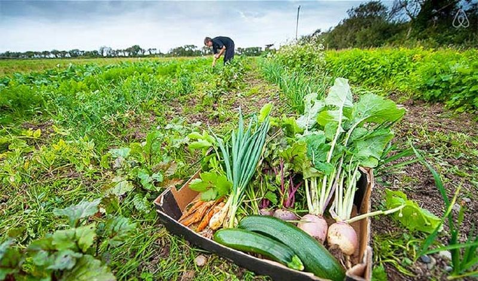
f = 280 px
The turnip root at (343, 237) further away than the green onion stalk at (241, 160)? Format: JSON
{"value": false}
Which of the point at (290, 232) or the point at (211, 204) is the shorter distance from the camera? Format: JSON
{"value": "point at (290, 232)"}
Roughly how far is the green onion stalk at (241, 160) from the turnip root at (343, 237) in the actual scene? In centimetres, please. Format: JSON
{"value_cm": 31.1}
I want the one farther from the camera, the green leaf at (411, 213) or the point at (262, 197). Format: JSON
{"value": "point at (262, 197)"}
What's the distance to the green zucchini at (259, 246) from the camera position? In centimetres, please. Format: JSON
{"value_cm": 58.2}
